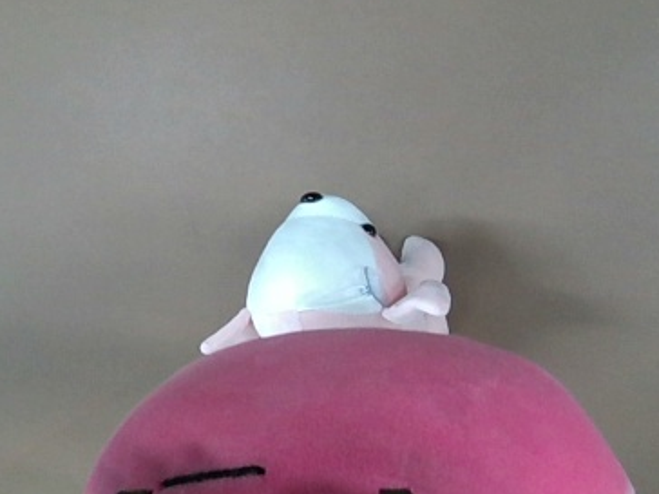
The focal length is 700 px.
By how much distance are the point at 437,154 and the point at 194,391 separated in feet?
1.351

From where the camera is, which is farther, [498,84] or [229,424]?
[498,84]

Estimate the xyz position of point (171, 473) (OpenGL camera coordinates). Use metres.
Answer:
(-0.038, -0.054, -0.165)

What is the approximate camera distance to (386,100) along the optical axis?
0.574 meters

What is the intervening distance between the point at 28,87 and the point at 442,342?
66.8cm

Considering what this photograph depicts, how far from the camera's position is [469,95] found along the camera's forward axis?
1.795 ft

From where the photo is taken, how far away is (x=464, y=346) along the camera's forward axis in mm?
194

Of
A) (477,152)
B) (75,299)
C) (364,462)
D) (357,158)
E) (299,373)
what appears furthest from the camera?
(75,299)

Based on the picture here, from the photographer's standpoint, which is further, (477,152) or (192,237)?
(192,237)

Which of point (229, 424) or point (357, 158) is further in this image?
point (357, 158)

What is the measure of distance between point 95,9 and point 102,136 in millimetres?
123

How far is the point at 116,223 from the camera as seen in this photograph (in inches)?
27.49

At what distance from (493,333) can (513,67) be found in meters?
0.205

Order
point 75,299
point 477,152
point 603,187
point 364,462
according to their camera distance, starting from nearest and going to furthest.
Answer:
point 364,462 → point 603,187 → point 477,152 → point 75,299

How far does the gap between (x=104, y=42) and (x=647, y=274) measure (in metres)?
0.529

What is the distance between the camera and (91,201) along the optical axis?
0.709 metres

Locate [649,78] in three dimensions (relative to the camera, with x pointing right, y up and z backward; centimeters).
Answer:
(22.2, 11.7, -49.6)

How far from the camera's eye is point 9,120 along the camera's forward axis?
2.438ft

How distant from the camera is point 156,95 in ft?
2.179

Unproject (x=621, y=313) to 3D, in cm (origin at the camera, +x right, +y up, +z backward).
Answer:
(21.4, -4.9, -51.7)

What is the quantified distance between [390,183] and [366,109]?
0.064 meters

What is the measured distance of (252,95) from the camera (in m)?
0.623

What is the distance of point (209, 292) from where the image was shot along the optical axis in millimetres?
661
